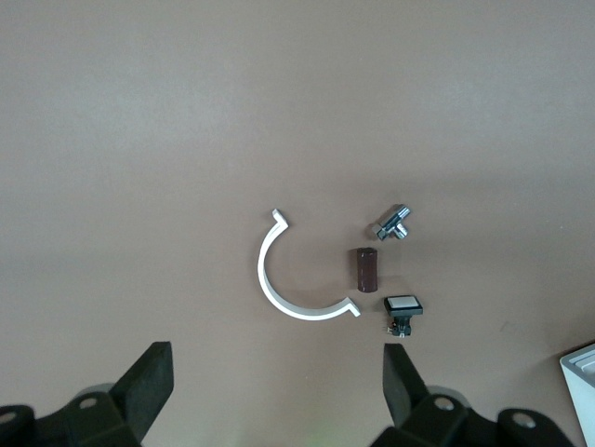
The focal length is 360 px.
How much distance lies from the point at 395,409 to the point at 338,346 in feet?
1.511

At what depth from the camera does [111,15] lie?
0.454 m

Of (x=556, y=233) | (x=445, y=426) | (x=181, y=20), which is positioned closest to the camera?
(x=445, y=426)

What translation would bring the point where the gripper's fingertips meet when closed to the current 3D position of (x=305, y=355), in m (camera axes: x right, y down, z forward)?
(0.018, 0.142, 0.411)

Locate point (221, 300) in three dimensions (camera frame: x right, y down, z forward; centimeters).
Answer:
(-12.0, 11.1, 54.9)

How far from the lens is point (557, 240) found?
54.6 cm

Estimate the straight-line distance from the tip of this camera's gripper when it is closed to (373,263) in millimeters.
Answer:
375

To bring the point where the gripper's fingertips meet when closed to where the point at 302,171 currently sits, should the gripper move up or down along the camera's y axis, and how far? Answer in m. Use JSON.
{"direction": "up", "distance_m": 0.140}

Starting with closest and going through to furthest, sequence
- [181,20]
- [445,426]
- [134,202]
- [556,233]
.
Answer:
1. [445,426]
2. [181,20]
3. [134,202]
4. [556,233]

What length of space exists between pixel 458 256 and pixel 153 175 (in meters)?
0.462

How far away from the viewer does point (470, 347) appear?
1.913 feet

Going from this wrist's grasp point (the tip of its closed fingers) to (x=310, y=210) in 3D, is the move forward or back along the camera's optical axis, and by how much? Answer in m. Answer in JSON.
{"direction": "forward", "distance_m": 0.357}

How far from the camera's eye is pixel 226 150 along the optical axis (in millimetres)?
498

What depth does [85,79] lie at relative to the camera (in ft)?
1.543

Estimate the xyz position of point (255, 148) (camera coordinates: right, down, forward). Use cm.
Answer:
(-6.3, -10.9, 49.9)

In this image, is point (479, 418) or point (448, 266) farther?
point (448, 266)

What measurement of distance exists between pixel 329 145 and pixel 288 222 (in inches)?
4.82

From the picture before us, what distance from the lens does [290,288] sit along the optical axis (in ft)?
1.798

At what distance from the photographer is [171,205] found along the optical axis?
1.681 ft

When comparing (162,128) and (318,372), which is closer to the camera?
(162,128)

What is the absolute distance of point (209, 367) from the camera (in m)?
0.574

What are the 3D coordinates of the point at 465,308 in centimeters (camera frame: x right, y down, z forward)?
(26.1, 12.8, 56.7)

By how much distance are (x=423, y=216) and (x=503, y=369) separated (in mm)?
304

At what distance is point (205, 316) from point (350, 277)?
22.9cm

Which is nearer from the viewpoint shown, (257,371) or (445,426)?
(445,426)

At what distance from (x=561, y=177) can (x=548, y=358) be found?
300mm

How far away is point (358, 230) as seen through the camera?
530 mm
